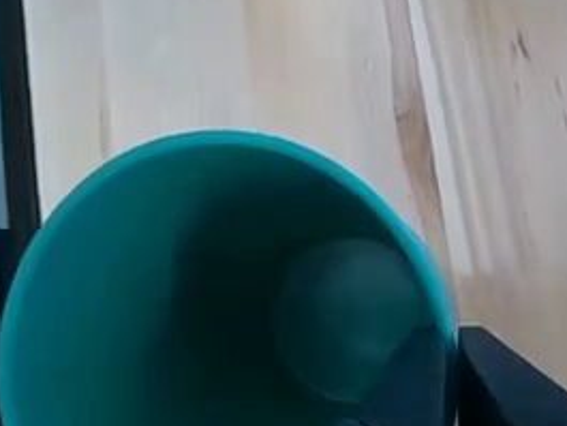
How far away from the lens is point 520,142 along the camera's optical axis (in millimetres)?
315

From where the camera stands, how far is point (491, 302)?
311 mm

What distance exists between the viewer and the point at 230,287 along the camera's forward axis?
155mm

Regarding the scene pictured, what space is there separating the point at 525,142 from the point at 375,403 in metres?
0.265

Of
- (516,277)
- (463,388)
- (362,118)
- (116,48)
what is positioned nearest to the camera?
(463,388)

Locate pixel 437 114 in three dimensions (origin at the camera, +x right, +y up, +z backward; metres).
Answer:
(0.076, 0.048, -0.333)

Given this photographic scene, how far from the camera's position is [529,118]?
0.315m

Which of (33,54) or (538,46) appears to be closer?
(538,46)

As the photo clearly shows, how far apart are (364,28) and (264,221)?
23.5cm

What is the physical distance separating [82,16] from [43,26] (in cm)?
2.7

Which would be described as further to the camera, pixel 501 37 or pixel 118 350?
pixel 501 37

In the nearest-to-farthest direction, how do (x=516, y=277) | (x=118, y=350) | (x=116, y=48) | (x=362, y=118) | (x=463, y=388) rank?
(x=463, y=388) < (x=118, y=350) < (x=516, y=277) < (x=362, y=118) < (x=116, y=48)

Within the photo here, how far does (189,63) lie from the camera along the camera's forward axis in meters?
0.394

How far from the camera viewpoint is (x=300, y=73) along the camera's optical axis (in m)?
0.366

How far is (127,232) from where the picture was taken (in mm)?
121

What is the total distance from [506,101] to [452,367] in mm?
256

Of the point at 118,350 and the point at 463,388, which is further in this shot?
the point at 118,350

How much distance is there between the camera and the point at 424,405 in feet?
0.243

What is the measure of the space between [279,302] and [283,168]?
0.062m

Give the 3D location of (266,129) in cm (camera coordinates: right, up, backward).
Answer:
(-0.7, 4.3, -36.9)

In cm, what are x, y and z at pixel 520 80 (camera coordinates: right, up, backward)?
(11.3, 6.3, -31.9)

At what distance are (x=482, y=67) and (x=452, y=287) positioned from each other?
0.351 ft

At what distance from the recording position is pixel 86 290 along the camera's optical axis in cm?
12.0
